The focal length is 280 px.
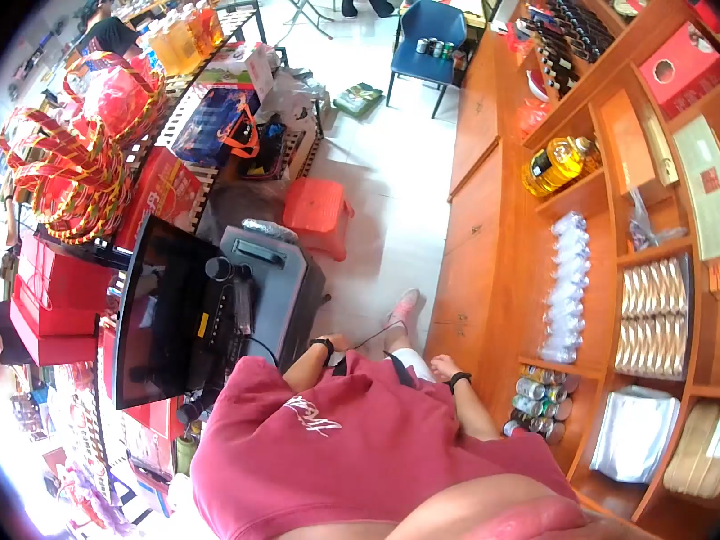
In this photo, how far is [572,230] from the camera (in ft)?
2.64

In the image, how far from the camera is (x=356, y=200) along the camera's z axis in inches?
67.29

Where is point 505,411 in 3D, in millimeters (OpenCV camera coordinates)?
(520, 517, 801)

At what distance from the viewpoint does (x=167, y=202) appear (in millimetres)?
746

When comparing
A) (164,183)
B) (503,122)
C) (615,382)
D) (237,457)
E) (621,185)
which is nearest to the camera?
(237,457)

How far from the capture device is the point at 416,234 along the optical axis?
1687mm

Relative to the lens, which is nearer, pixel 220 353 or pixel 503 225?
pixel 220 353

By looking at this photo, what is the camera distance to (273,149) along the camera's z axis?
1089 mm

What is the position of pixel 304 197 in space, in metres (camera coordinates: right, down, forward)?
(-0.276, -0.354, 1.307)

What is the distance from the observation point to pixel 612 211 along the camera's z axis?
503mm

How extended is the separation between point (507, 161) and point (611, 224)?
0.56m

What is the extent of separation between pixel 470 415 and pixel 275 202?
1176 millimetres

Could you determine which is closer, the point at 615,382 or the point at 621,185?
the point at 615,382

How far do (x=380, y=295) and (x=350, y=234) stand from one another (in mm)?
401

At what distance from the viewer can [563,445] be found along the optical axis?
0.63m

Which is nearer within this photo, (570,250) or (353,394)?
(353,394)

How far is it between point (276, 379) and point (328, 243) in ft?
3.19

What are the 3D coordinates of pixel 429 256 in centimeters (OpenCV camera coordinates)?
(42.5, -8.2, 165.1)

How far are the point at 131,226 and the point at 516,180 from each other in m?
1.37

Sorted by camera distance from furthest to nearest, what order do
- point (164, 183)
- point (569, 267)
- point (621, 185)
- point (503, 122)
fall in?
point (503, 122)
point (569, 267)
point (164, 183)
point (621, 185)

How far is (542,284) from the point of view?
34.67 inches

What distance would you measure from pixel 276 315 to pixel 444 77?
183.8cm

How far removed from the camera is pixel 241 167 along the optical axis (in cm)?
113.4
